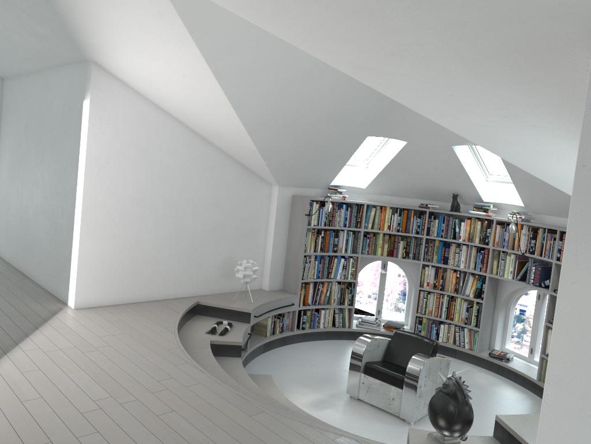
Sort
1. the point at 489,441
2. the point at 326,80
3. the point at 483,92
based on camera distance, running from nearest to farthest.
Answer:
the point at 483,92 < the point at 489,441 < the point at 326,80

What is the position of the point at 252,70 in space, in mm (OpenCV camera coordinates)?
(-376, -1185, 4471)

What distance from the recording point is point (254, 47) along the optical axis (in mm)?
4192

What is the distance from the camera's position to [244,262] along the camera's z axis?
21.0 feet

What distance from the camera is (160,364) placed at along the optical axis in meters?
4.24

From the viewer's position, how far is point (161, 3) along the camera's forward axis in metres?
3.56

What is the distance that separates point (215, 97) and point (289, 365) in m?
3.41

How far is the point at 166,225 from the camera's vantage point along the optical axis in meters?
6.09

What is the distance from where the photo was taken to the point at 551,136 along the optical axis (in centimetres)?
316

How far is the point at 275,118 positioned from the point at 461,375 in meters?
4.11

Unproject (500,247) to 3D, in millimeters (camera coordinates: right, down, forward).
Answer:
(2747, 543, 6869)

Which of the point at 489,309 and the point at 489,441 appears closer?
the point at 489,441

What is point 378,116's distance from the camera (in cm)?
599

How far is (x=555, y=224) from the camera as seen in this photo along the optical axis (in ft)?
21.6

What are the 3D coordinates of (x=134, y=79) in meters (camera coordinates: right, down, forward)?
(-1.66, -1.31, 5.29)

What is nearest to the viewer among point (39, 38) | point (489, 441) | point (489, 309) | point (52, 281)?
point (489, 441)

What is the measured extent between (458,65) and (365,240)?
4854 millimetres

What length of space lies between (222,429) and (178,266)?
3.18 metres

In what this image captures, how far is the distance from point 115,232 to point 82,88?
1.58m

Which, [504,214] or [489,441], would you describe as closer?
[489,441]

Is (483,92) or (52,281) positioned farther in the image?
(52,281)

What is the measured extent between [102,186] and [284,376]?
2979 millimetres

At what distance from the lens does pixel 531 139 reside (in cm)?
329
